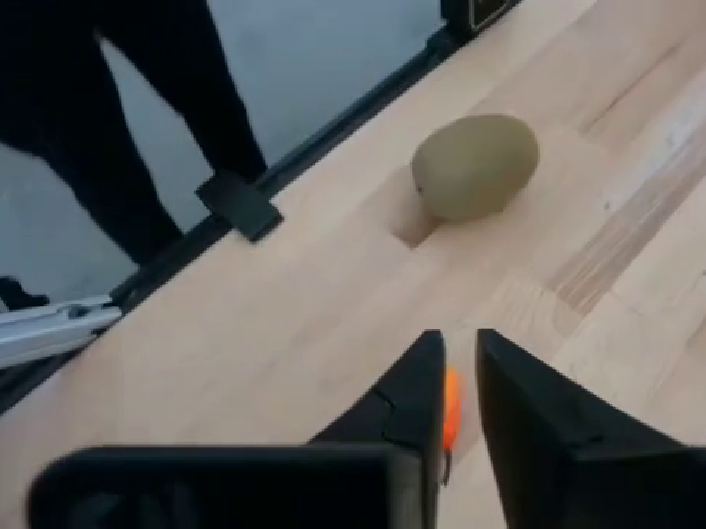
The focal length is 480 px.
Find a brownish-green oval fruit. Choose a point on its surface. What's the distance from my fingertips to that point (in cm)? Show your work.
Where the fingertips would meet: at (456, 349), depth ≈ 10.9 cm
Brownish-green oval fruit: at (475, 160), depth ≈ 25.0 cm
Forward = object depth - fingertip depth = 25.0 - 10.9 = 14.1 cm
Right of the fingertips ≈ 2.4 cm
Down from the fingertips ≈ -7.5 cm
Total distance = sqrt(forward^2 + right^2 + down^2) = sqrt(14.1^2 + 2.4^2 + (-7.5)^2) = 16.1 cm
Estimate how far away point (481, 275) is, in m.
0.264
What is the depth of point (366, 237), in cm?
28.1
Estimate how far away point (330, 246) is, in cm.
28.1
